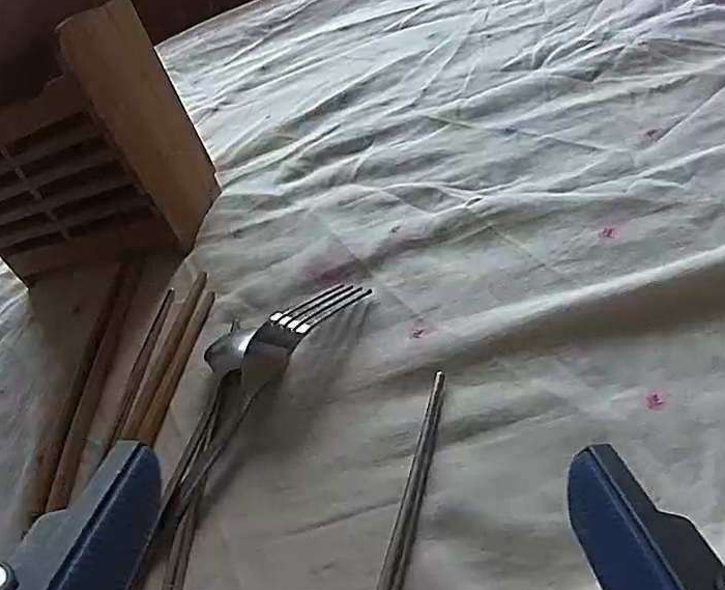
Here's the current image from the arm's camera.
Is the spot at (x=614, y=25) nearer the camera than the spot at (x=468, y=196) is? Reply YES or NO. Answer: NO
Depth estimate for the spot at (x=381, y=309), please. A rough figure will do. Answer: The spot at (x=381, y=309) sits about 0.24 m away.
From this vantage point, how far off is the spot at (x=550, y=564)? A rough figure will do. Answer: I'd say 0.15 m.
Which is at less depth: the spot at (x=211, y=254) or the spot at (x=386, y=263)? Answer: The spot at (x=386, y=263).
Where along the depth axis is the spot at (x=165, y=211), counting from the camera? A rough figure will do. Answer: Estimated at 0.30 m.
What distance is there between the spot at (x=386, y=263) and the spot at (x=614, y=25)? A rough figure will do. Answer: Around 0.21 m.
